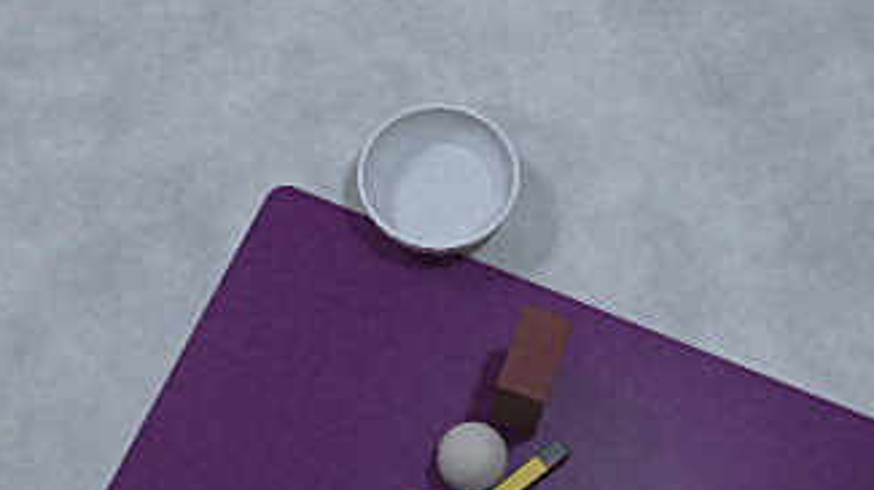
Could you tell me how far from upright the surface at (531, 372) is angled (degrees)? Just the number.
90
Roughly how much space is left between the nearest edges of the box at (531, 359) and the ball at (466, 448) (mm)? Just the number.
9
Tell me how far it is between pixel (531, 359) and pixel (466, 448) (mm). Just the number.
67
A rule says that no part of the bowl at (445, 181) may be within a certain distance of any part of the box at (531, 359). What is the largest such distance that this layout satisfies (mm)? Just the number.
65
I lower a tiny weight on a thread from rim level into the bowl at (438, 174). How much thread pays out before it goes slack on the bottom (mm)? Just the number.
27
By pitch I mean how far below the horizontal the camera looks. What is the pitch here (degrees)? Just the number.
66
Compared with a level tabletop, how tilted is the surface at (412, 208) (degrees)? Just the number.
0
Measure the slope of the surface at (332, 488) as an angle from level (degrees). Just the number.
0
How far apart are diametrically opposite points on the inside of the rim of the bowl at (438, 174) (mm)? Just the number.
101
